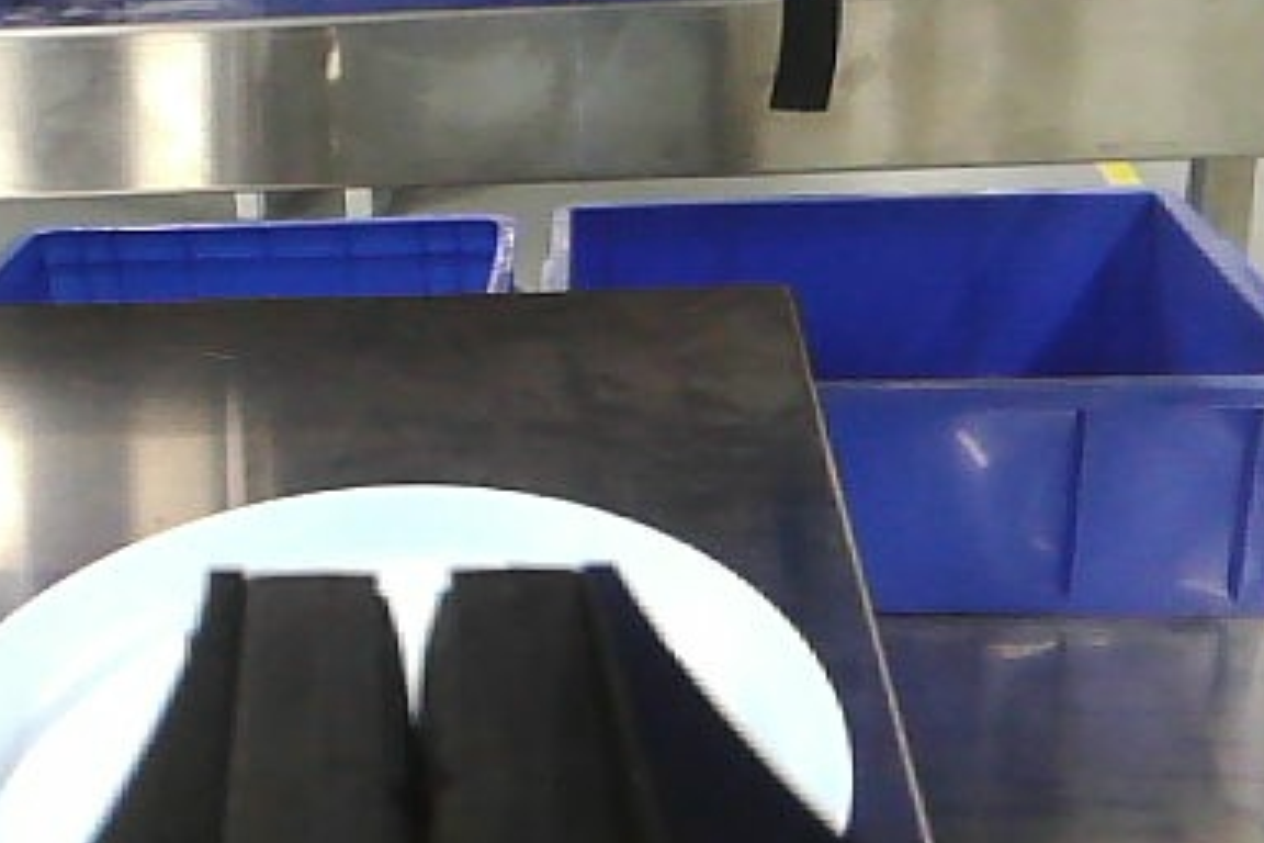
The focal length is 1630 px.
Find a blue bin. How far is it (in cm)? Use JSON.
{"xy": [1071, 390], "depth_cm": 99.5}
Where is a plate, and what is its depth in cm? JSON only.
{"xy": [8, 765], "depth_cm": 34.4}
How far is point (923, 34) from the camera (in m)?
0.501
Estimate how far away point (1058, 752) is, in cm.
94.5
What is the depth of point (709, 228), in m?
1.184
